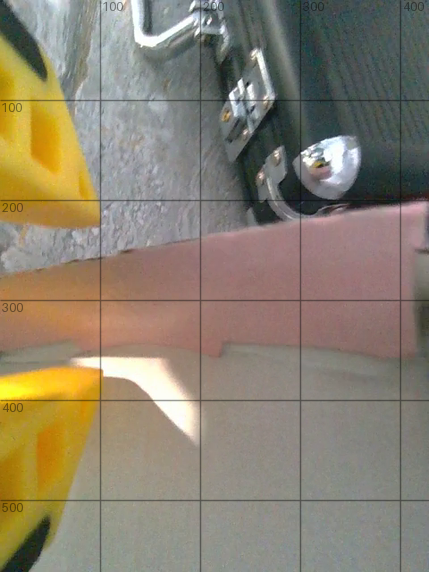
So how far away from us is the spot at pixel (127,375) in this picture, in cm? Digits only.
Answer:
12.4
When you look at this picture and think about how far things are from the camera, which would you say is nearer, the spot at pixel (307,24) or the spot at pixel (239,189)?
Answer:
spot at pixel (307,24)
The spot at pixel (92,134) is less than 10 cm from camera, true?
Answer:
no
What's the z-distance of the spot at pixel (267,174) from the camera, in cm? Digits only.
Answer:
13.8
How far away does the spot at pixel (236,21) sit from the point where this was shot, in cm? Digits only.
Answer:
14.8
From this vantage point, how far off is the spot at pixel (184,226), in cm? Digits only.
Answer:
16.1
